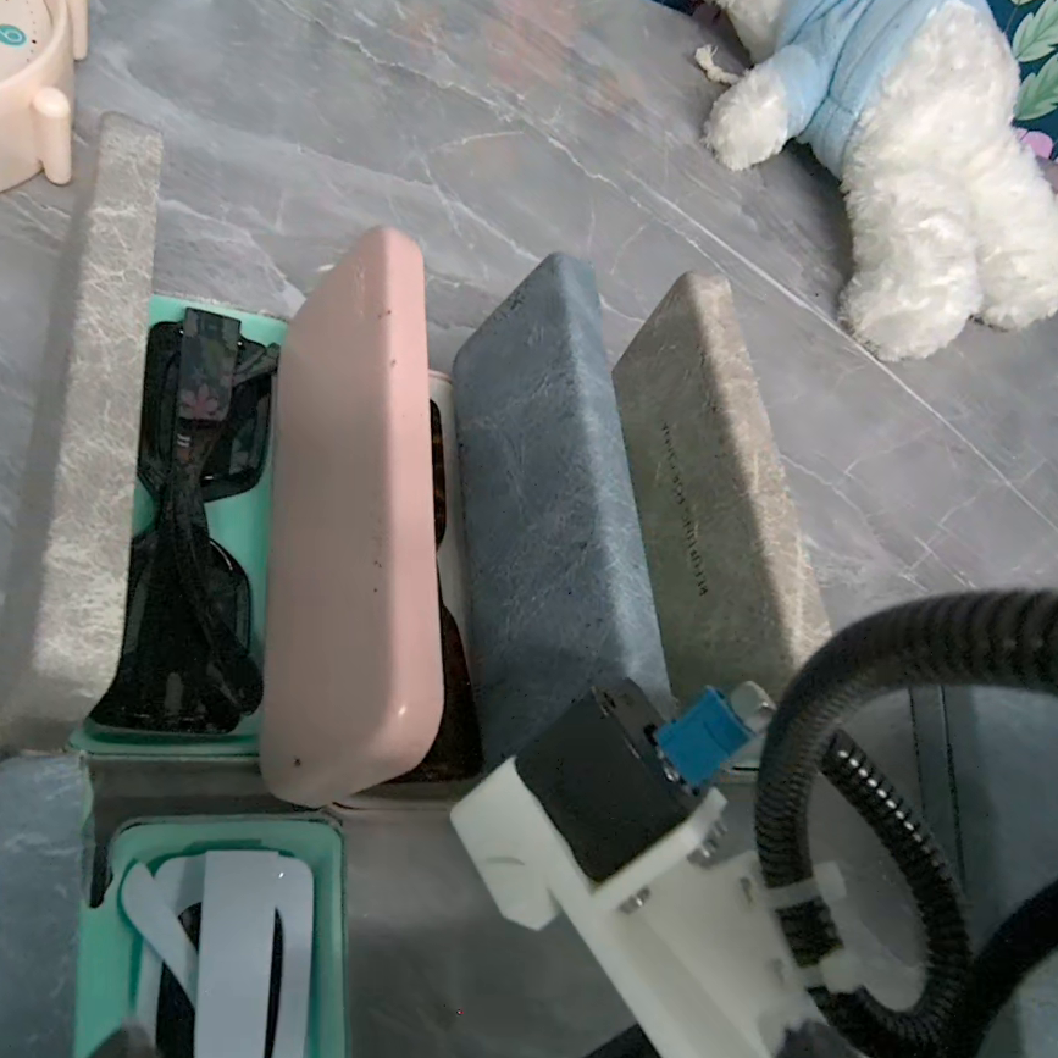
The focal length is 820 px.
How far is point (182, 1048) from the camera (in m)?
0.21
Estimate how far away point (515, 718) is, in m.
0.25
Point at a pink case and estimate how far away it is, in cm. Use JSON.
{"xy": [349, 715], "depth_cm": 20.5}
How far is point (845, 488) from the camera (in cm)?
41.1
